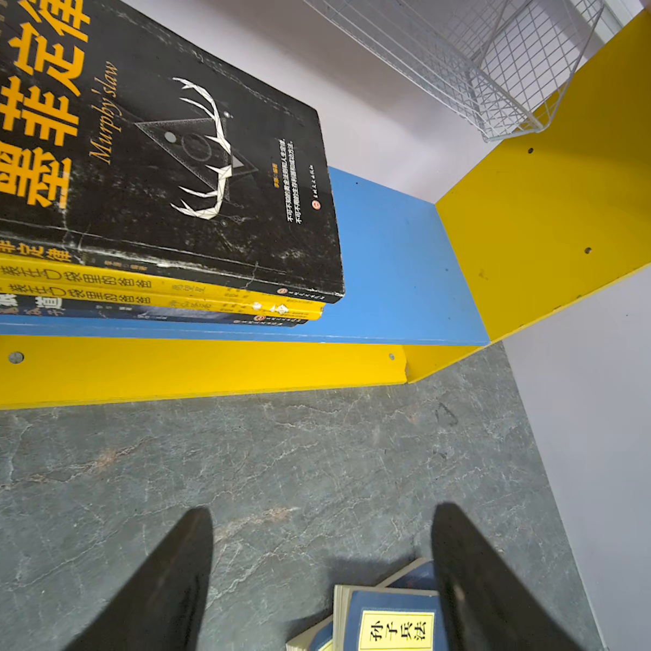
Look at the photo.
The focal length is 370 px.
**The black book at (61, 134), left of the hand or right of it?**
left

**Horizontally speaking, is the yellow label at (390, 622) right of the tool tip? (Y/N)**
Y.

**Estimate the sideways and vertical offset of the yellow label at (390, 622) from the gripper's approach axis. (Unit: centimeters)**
right by 7.3 and down by 30.4

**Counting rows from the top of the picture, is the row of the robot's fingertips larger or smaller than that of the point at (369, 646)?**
Smaller.

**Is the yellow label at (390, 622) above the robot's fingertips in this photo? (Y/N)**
N.

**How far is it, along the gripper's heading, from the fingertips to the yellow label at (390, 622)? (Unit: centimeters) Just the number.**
12.6

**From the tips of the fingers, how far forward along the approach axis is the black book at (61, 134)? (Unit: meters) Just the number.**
0.123

